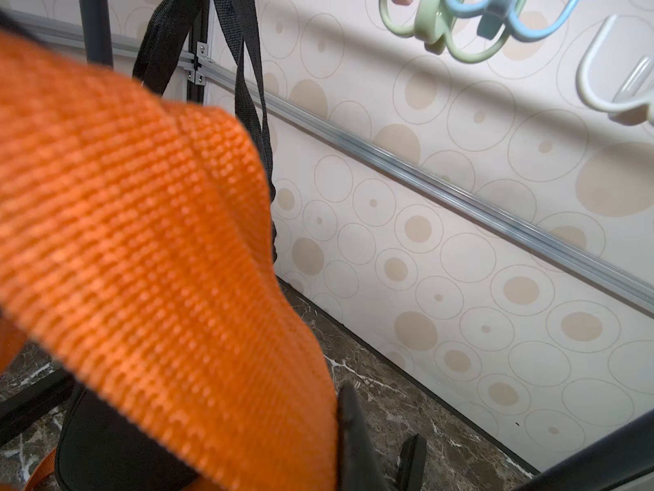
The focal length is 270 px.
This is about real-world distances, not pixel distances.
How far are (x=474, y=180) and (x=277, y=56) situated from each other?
0.485 m

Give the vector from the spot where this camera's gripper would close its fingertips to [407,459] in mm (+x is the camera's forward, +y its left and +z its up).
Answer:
(418, -149, -324)

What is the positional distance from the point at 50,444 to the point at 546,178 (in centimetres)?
84.4

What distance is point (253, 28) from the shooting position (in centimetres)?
20.7

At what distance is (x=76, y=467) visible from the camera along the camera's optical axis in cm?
34.3

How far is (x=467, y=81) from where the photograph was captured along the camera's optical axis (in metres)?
0.454

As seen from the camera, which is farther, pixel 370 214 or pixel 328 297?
pixel 328 297

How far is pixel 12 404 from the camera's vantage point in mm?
392

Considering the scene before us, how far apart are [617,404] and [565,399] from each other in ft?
0.253

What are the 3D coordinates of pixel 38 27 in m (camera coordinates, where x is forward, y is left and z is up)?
(0.454, 0.466, 0.329)

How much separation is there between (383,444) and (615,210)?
55.7 cm

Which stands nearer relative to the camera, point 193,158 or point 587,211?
point 193,158

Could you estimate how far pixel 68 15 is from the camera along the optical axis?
49.1 centimetres

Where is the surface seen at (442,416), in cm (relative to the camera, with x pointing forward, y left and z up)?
(63.2, -27.0, -37.0)

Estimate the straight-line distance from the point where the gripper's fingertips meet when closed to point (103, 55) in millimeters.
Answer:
380

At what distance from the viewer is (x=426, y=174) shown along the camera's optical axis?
52.3 centimetres

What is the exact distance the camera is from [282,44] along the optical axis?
23.30 inches

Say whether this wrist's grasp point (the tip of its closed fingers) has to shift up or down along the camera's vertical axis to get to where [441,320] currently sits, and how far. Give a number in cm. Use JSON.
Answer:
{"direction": "down", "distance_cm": 11.3}

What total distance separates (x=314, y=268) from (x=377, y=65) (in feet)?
1.556

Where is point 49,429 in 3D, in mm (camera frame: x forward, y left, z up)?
(414, 403, -250)

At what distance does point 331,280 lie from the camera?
2.474 feet

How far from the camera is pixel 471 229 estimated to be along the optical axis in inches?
20.97

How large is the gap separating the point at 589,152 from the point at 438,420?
56.8 cm

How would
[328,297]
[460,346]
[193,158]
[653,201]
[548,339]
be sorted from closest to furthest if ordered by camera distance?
[193,158] < [653,201] < [548,339] < [460,346] < [328,297]

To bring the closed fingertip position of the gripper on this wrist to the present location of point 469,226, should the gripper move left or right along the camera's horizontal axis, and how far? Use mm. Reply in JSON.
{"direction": "right", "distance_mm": 278}

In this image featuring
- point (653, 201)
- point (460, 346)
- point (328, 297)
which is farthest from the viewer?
point (328, 297)

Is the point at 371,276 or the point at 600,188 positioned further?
the point at 371,276
